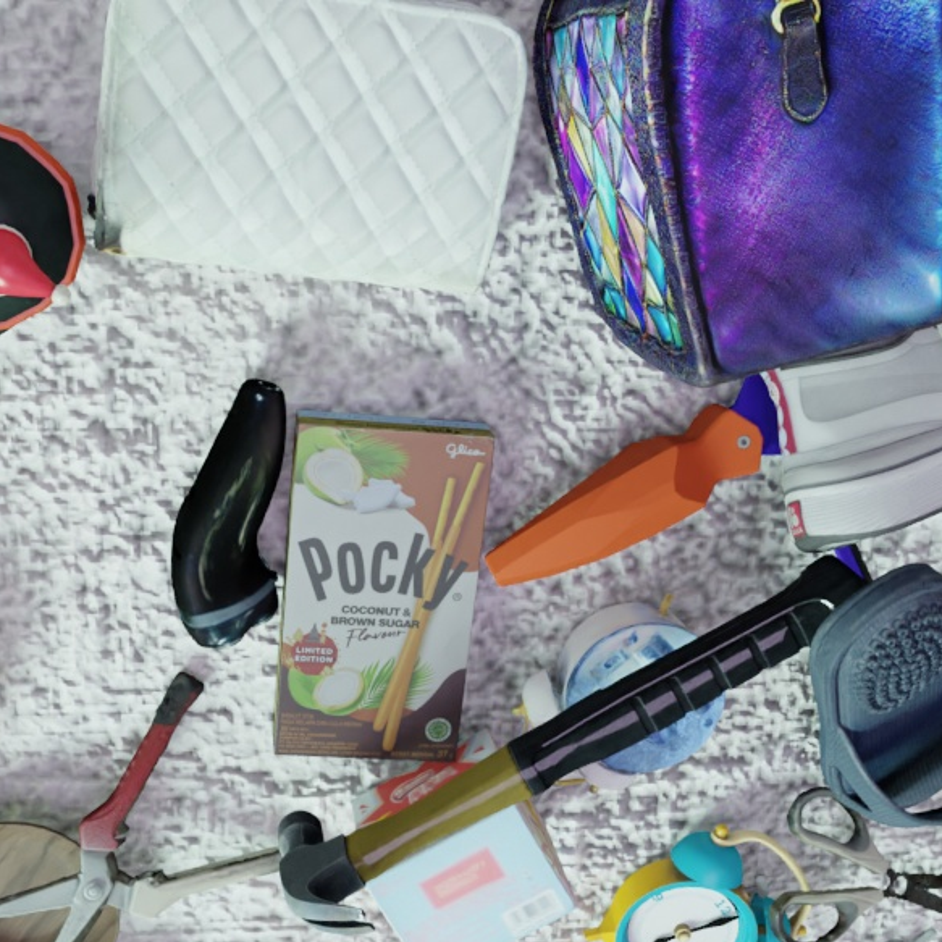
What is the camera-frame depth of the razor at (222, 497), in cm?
76.6
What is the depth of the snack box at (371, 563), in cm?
79.7
